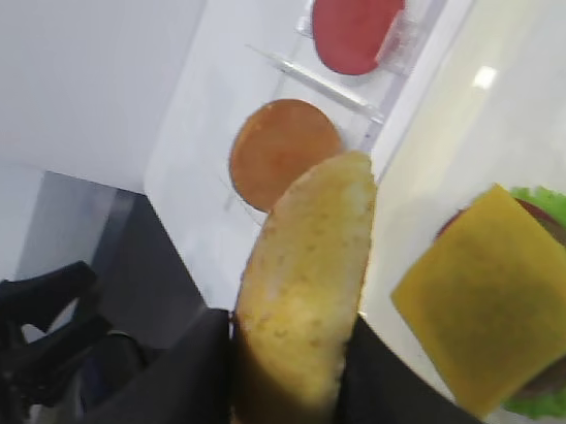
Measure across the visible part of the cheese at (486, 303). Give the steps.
Actual size ≈ 8.8 cm
Opposite edges: (426, 349), (562, 247)
Apparent size = √((562 - 426)² + (349 - 247)²) = 170 px
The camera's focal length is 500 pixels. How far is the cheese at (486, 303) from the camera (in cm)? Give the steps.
Distance from the camera = focal length · actual size / apparent size = 500 · 8.8 / 170 = 25.9 cm
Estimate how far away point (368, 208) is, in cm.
11.4
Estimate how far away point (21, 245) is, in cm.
136.6
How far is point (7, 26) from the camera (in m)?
0.639
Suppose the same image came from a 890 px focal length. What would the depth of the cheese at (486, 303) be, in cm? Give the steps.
Distance from the camera = focal length · actual size / apparent size = 890 · 8.8 / 170 = 46.1 cm
